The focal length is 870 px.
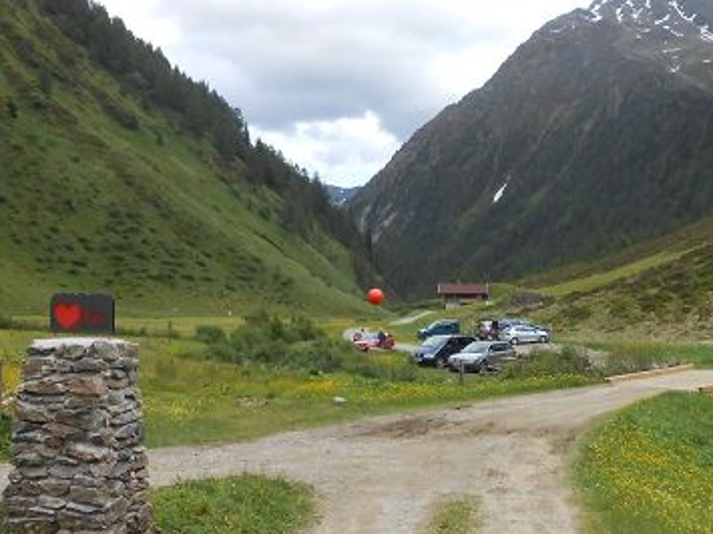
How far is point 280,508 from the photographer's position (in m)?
16.4

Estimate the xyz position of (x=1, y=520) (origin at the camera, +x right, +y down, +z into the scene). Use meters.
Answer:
(-5.00, 3.61, 12.82)

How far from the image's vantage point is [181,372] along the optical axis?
35.5m

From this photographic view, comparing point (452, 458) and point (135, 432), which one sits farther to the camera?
point (452, 458)

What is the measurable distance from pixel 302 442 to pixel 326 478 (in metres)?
5.01

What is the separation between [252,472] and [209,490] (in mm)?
3585

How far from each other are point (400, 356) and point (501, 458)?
3243 centimetres

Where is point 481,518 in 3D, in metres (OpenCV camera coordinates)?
(2.39, 4.85, 16.39)

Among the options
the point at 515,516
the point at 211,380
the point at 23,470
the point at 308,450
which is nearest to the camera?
the point at 23,470

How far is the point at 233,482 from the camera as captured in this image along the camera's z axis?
17.5 m

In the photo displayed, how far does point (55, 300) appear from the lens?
15.1 metres

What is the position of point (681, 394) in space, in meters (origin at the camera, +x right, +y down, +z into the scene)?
(12.52, 4.92, 32.22)

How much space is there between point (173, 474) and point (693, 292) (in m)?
66.0

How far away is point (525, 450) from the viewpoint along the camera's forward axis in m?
23.5

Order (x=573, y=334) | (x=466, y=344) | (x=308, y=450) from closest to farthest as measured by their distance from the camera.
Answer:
(x=308, y=450), (x=466, y=344), (x=573, y=334)

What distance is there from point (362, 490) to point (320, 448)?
5.30 metres

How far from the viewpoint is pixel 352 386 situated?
35443mm

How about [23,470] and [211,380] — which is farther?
[211,380]

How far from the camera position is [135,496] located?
13080mm

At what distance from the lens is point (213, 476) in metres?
18.9

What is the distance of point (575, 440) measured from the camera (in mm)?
24195

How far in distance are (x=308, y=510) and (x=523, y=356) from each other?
3067cm
